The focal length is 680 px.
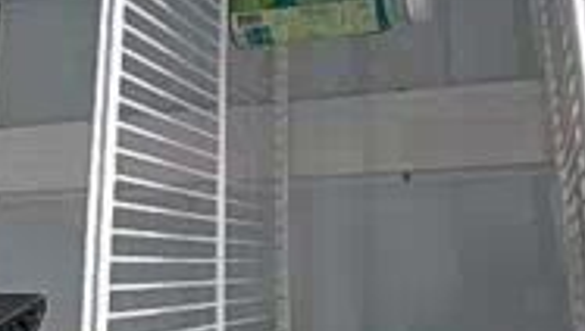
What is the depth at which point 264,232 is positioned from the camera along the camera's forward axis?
2.329ft

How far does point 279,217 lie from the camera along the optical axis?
0.729m

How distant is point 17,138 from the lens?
0.868 m

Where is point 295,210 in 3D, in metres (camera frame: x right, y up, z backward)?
(0.003, -0.048, -0.751)

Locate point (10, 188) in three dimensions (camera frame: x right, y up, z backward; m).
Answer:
(-0.357, -0.029, -0.863)

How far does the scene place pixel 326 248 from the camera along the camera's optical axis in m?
0.738

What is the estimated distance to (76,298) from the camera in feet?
2.747

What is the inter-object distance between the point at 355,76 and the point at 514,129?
179 millimetres

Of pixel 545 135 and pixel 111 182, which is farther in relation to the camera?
pixel 545 135

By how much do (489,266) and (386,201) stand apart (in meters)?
0.121

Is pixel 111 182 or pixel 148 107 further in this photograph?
pixel 148 107

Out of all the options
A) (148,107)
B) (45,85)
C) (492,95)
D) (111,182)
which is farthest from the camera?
(45,85)

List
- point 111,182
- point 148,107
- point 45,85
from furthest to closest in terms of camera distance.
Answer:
point 45,85
point 148,107
point 111,182

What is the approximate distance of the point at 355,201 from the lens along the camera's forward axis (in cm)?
73.2

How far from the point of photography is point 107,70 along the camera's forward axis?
1.391ft

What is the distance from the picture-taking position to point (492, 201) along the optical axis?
0.691 metres

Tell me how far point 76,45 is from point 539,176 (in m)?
0.594

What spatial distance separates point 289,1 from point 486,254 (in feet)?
1.050

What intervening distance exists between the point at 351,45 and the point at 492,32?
0.152 metres

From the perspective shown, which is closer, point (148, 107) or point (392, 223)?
point (148, 107)

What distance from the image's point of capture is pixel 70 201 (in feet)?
2.807

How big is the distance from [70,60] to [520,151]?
0.574 meters

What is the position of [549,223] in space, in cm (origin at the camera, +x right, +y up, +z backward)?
(25.0, -5.5, -67.3)
